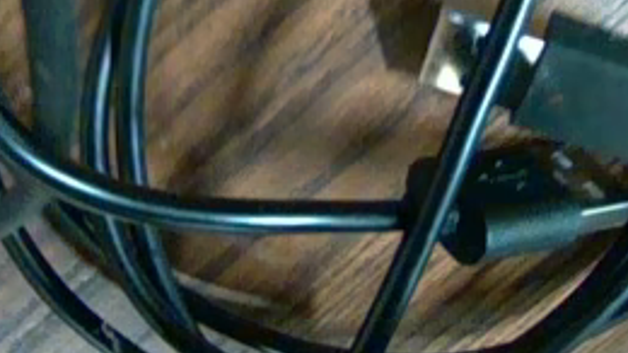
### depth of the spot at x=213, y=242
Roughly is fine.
Roughly 111 mm.

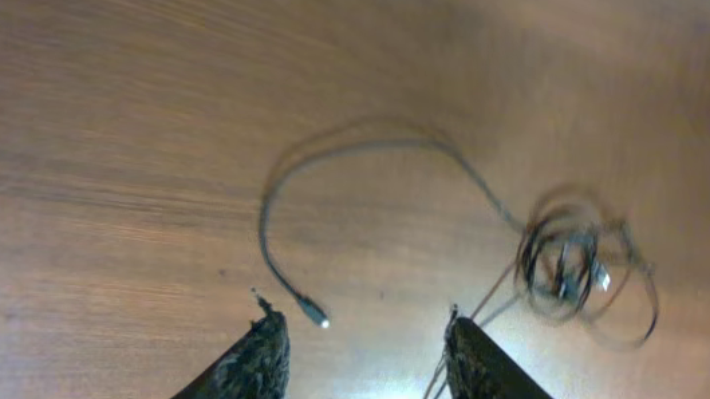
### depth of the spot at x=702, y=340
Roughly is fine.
Roughly 614 mm.

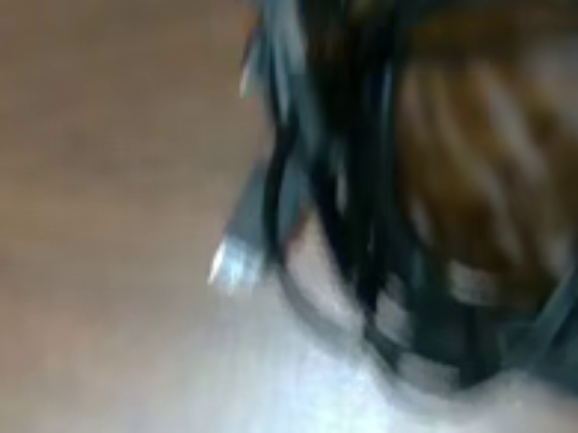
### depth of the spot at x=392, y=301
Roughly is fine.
Roughly 202 mm.

